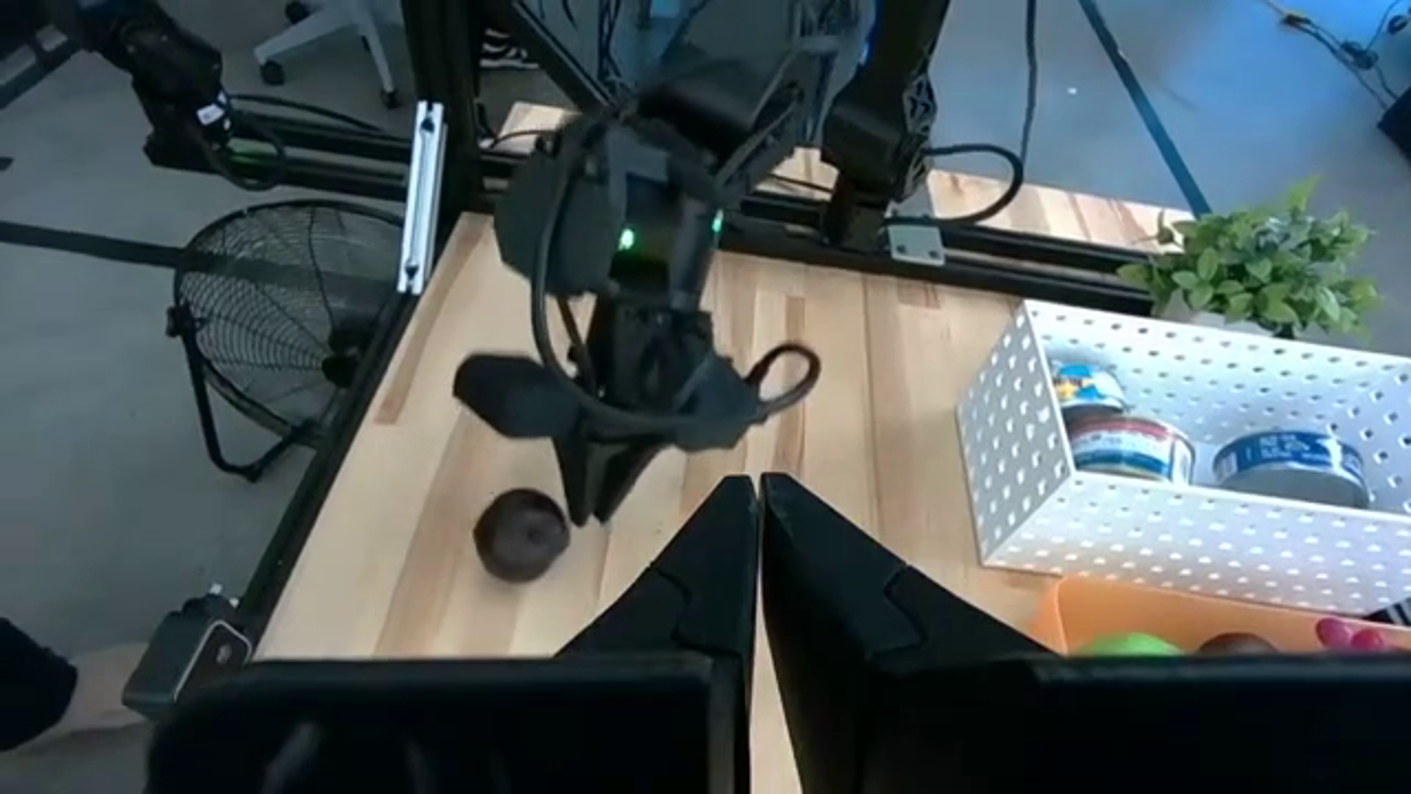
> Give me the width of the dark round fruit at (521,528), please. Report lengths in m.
Something like 0.054 metres.
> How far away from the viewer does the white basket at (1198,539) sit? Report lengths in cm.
Around 44.3 centimetres.
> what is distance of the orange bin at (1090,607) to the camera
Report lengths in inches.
I'd say 17.2 inches.
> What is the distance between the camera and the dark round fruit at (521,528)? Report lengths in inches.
It's about 16.7 inches away.
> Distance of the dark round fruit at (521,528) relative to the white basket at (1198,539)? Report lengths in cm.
Straight line: 41.5 centimetres.
